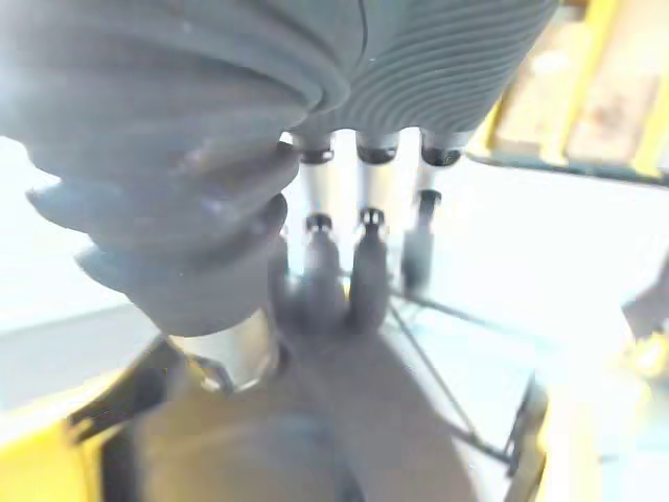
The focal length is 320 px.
[request] Which has the larger distance to the camera, point (210, 344) or point (476, 478)?
[reply] point (476, 478)
[request] I'd like to know the distance between point (205, 243) and point (279, 452). [cm] Digits only.
[reply] 7.9
[request] Which one's nearer, point (421, 456) or point (205, 243)?
[reply] point (205, 243)
